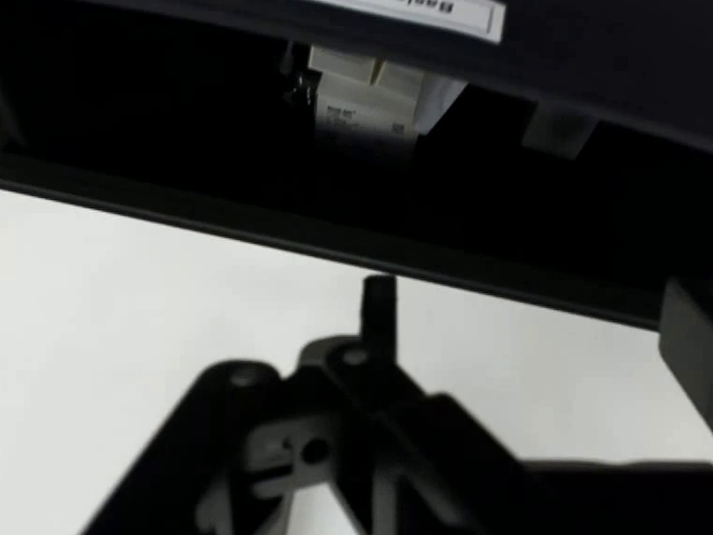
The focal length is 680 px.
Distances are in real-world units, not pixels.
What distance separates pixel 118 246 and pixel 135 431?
81 mm

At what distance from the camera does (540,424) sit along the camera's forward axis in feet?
0.842

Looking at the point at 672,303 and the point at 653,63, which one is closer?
the point at 672,303

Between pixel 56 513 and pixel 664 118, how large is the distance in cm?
25.3

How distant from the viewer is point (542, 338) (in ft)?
0.891

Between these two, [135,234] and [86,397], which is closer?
[86,397]

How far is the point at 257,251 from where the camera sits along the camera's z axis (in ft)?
0.964

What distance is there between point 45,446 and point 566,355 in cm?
19.6

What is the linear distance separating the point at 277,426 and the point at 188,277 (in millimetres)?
185

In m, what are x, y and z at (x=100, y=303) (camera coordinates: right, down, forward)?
(-0.101, 0.014, 0.282)

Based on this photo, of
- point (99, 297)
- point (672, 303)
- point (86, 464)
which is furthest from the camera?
point (99, 297)

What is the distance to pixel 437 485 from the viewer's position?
85 millimetres

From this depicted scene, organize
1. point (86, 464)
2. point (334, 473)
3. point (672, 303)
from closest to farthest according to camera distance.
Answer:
point (334, 473), point (672, 303), point (86, 464)

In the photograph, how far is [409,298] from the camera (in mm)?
279

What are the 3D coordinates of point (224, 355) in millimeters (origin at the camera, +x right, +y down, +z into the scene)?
(-51, 34, 272)

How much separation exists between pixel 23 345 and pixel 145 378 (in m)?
0.048

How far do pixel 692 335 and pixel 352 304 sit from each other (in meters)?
0.155

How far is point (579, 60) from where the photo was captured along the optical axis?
251 mm

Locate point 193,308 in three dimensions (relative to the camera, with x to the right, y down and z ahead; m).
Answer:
(-0.065, 0.016, 0.281)

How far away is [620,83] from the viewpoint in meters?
0.248

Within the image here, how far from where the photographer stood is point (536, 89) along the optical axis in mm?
241

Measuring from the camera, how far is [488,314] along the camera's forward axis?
276 millimetres

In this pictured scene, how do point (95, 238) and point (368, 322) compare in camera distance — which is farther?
point (95, 238)
